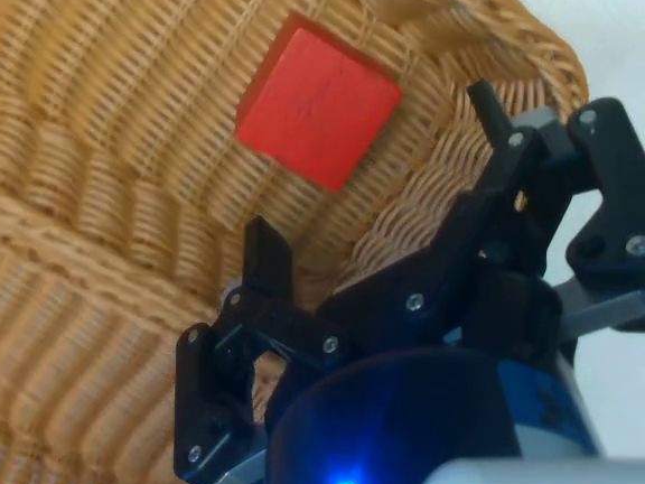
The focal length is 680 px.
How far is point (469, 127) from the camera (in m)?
0.326
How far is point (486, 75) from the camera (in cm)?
30.5
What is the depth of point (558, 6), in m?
0.311
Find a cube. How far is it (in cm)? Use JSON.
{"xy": [316, 101], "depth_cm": 28.9}
